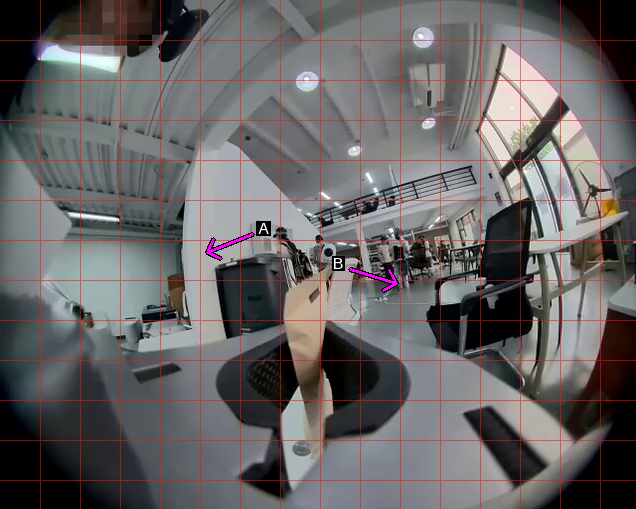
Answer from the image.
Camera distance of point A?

3.9 ft from the camera.

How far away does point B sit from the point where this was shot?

It's 13.3 ft away.

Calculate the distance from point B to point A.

Estimated: 14.6 ft.

